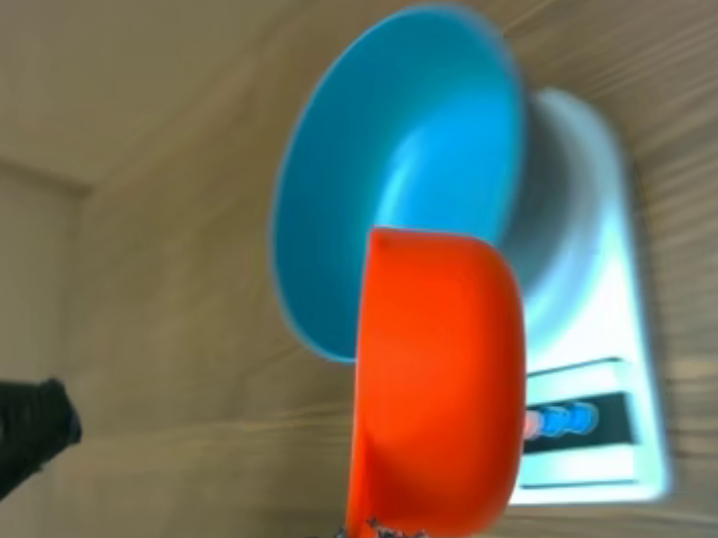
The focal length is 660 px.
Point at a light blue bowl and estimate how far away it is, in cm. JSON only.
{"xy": [403, 156], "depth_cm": 37.6}
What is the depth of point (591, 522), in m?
0.309
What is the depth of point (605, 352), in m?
0.294
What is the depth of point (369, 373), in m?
0.099
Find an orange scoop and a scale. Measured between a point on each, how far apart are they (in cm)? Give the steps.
Orange scoop: at (439, 340), depth ~ 10.0 cm
Scale: at (597, 458), depth ~ 29.5 cm
Difference across the image ~ 10.7 cm
Depth difference = 29.5 - 10.0 = 19.5 cm
Distance = sqrt(difference across the image**2 + depth difference**2) = sqrt(10.7**2 + 19.5**2) = 22.2 cm
